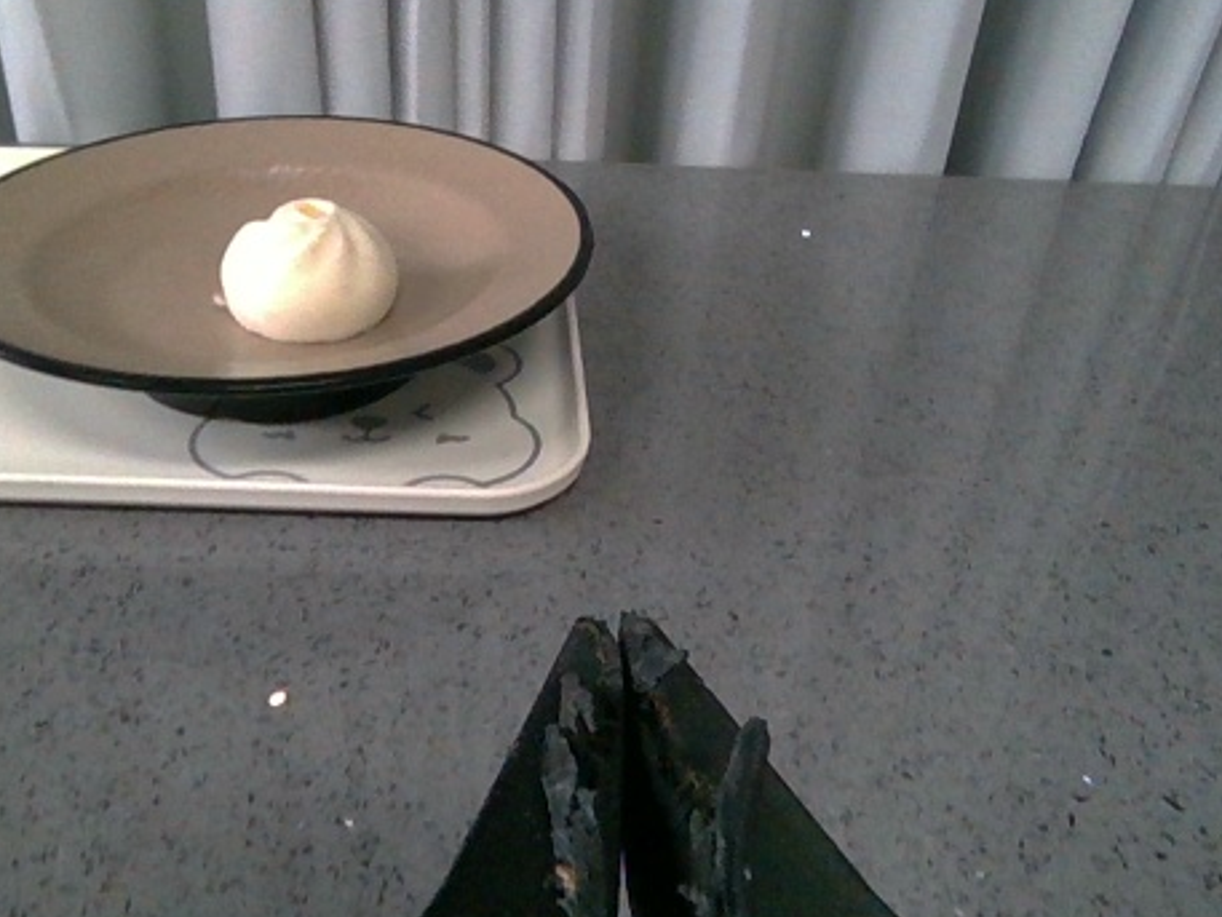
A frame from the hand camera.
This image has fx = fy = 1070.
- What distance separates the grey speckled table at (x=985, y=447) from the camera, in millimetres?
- It's 365 millimetres away.
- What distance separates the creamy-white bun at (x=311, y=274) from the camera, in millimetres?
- It's 352 millimetres away.
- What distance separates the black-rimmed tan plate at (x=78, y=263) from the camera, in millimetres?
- It's 394 millimetres away.
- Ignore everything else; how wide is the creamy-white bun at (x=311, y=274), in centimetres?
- Just about 6.0 centimetres.
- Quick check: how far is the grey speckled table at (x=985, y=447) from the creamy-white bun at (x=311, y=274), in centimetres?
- About 23.7 centimetres.
